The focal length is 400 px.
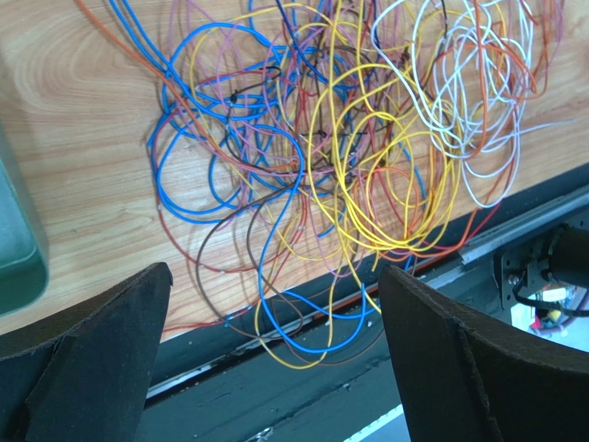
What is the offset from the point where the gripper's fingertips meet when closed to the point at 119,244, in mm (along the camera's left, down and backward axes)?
(95, -7, -82)

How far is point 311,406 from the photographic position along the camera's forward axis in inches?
12.69

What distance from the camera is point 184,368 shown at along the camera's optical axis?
0.27 m

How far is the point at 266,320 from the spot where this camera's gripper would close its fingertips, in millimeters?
154

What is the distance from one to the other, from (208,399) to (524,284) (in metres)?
0.35

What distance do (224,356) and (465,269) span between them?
252mm

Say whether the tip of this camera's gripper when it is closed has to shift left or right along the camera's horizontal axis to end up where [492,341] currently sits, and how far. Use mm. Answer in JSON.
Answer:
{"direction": "right", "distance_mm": 47}

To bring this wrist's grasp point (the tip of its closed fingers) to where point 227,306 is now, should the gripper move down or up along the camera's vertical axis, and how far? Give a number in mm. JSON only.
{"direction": "down", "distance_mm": 39}

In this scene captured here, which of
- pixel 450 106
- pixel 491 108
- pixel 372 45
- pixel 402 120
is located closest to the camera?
pixel 372 45

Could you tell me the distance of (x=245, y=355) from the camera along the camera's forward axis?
11.42 inches

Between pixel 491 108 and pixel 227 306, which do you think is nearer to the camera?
pixel 227 306

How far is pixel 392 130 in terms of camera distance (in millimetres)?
318

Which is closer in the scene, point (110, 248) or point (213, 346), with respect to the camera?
point (110, 248)

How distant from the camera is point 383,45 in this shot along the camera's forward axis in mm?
302

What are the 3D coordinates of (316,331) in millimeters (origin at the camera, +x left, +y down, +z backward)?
(-17, 88, -316)

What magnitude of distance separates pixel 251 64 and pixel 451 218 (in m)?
0.23

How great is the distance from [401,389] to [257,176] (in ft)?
0.57

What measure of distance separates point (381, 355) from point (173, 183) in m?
0.24

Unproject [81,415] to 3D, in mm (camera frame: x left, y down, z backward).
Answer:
(44, 40, -80)

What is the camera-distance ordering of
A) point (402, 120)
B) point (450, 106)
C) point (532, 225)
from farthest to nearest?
point (532, 225) → point (450, 106) → point (402, 120)

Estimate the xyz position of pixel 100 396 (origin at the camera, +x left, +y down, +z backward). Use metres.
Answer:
(0.044, 0.040, -0.088)

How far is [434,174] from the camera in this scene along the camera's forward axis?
352 mm

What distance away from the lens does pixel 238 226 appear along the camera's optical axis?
267 mm

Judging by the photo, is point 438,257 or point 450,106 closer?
point 450,106

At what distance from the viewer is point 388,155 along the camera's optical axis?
1.056ft

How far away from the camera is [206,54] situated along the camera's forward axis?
237 mm

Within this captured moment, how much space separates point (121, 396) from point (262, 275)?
0.605 feet
